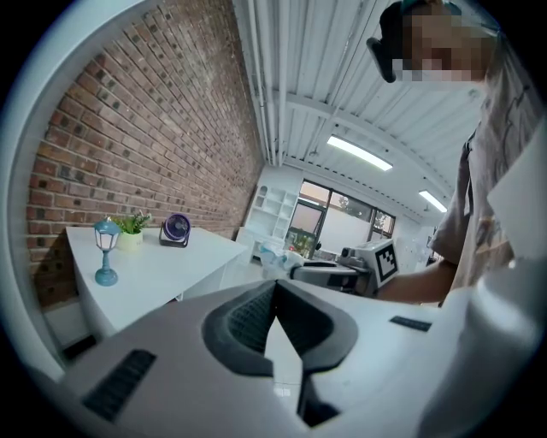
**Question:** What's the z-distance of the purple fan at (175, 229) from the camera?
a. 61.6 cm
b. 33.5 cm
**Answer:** a

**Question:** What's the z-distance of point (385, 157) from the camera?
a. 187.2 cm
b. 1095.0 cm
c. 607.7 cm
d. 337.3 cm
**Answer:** a

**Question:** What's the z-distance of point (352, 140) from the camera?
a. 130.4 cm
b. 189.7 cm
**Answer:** b

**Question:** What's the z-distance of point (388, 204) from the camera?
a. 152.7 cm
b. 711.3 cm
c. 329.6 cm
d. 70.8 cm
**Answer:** c

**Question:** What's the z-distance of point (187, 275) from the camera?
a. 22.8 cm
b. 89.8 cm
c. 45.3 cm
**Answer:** c

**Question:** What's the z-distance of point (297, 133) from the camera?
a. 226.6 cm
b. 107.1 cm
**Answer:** a

